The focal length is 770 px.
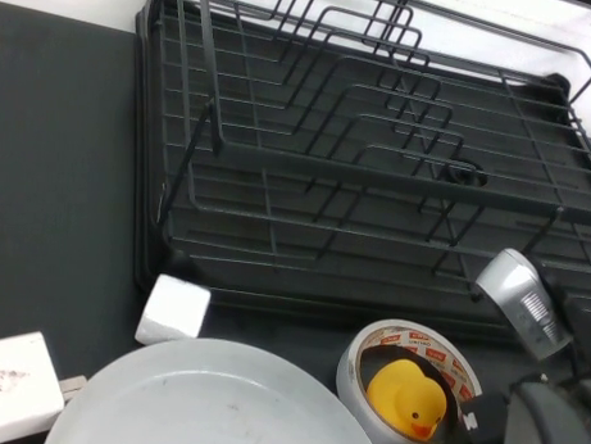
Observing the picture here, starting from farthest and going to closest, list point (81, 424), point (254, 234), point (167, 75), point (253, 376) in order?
1. point (167, 75)
2. point (254, 234)
3. point (253, 376)
4. point (81, 424)

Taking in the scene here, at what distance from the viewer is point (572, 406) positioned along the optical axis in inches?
3.99

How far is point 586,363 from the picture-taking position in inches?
14.79

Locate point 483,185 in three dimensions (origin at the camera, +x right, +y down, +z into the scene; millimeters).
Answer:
(163, -32, 682)

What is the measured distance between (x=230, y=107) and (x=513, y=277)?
1.025 feet

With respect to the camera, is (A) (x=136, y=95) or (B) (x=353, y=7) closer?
(A) (x=136, y=95)

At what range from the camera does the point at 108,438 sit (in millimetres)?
403

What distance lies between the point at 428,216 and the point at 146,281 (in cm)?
25.0

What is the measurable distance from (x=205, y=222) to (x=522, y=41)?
1.375 feet

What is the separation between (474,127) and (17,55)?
40.4 cm

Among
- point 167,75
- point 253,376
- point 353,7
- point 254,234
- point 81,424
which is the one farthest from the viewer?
point 353,7

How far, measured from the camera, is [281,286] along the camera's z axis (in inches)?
19.97

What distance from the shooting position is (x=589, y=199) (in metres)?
0.726

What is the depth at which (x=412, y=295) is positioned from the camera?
555mm

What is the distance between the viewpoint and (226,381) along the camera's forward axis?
0.454m

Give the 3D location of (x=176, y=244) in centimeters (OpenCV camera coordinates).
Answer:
(-7.5, 1.4, 48.2)

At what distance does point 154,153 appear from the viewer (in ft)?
1.777

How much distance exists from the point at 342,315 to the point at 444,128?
10.53 inches

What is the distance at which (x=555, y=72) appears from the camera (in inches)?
31.77

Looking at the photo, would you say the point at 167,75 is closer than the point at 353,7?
Yes

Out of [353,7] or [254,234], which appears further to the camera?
[353,7]

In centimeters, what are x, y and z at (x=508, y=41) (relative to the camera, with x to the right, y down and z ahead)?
(20.7, -17.5, 77.3)

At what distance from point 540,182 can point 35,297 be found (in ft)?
1.465
